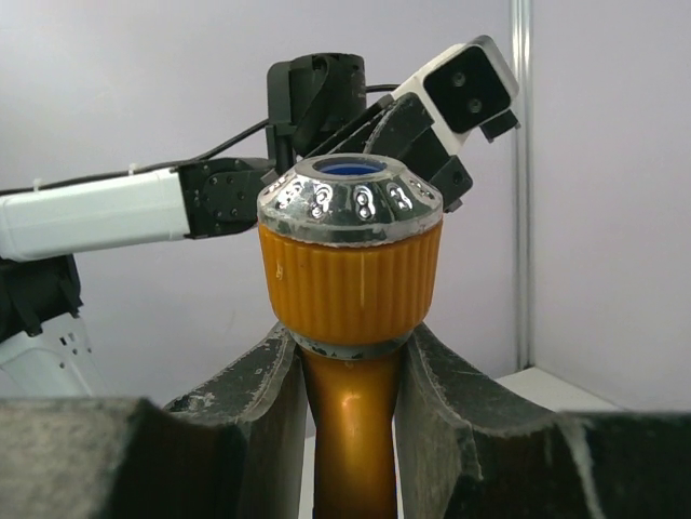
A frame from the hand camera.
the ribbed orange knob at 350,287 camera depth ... 9.2 centimeters
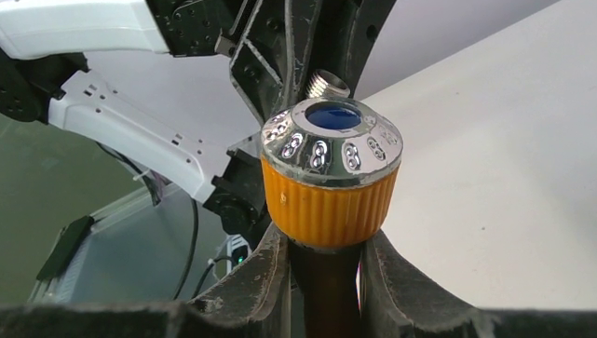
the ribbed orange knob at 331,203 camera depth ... 9.6 centimeters
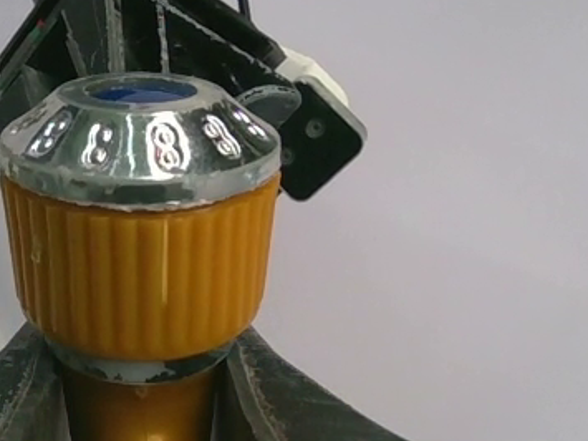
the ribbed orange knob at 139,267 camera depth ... 9.0 centimeters
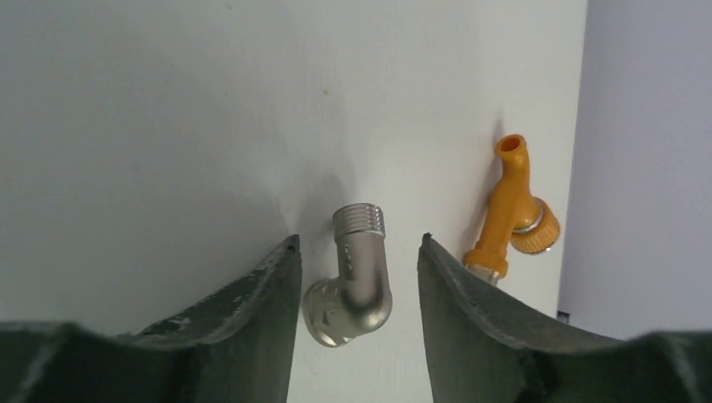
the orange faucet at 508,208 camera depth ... 28.0 centimeters
